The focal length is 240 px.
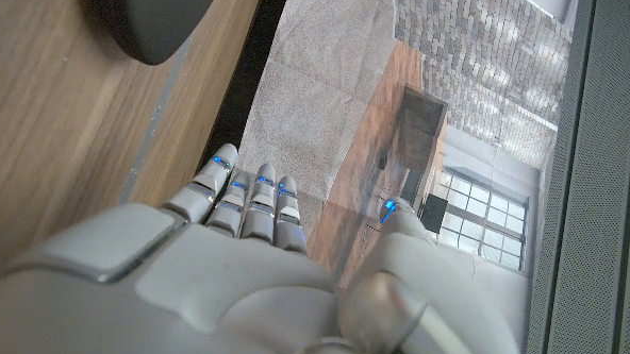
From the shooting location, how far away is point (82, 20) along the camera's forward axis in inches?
4.85

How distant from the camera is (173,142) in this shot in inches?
11.86

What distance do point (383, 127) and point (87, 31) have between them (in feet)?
1.65

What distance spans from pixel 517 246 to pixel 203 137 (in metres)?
0.78

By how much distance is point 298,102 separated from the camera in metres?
0.49

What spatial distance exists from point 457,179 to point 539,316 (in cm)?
95.3

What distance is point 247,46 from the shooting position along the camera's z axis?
20.03 inches

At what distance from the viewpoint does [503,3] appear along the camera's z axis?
2.204 ft

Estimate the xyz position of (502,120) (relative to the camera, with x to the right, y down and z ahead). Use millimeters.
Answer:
(484, -134, 643)

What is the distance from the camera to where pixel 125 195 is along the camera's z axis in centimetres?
22.2

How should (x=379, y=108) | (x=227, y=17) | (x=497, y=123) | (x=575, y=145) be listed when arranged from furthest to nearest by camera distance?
1. (x=575, y=145)
2. (x=497, y=123)
3. (x=379, y=108)
4. (x=227, y=17)

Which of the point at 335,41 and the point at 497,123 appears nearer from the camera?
the point at 335,41

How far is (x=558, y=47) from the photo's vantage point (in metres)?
0.72

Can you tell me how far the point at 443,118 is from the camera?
59.0 centimetres

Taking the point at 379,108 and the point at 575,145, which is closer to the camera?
the point at 379,108

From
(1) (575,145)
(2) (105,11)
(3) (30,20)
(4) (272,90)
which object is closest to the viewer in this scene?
(3) (30,20)

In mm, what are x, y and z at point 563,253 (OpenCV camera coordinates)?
(1060, 304, 1067)

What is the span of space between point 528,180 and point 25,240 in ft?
2.95

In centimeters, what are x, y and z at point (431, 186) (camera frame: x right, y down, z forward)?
(27.1, 2.1, 56.8)

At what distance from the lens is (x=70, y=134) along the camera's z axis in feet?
0.45

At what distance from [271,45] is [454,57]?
45.5 cm

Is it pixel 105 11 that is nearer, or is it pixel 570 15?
pixel 105 11

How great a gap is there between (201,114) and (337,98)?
0.918 feet
